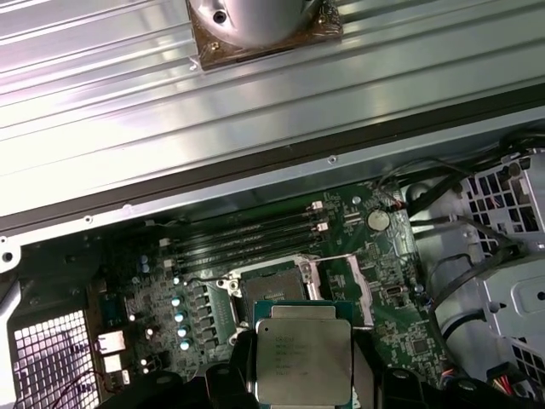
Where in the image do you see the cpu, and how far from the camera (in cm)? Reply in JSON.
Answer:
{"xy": [302, 359], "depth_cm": 14.5}

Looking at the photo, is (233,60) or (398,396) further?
(233,60)

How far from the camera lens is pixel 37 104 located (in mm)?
378

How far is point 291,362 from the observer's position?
145 millimetres

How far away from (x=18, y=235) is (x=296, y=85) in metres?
0.29

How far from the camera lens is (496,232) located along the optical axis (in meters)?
0.29

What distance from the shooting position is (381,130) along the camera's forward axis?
182mm

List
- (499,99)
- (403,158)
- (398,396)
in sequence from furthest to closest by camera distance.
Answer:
(403,158) > (499,99) > (398,396)

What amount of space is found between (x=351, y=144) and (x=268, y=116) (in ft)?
0.65

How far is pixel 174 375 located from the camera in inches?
4.13

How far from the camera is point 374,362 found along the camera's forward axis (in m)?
0.12

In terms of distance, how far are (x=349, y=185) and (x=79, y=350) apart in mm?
281

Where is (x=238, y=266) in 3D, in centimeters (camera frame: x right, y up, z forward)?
(-3.1, -5.3, 32.6)

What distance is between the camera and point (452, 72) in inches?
14.00

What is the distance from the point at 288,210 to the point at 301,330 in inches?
7.41

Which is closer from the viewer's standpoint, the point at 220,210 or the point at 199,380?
the point at 199,380

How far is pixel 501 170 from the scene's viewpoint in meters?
0.27

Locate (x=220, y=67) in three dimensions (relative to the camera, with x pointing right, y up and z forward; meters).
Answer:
(-0.055, 0.158, 0.372)
